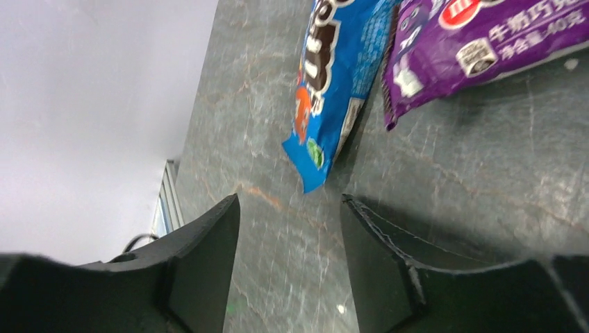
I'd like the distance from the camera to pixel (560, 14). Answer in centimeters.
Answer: Close to 6.7 centimeters.
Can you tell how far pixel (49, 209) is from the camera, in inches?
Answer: Maybe 19.7 inches.
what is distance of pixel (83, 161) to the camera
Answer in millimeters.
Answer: About 488 millimeters.
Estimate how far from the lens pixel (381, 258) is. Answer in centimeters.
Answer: It's 8.3 centimeters away.
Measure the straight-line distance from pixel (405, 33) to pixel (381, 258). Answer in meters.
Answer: approx 0.076 meters
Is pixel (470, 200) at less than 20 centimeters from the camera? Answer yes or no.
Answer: yes
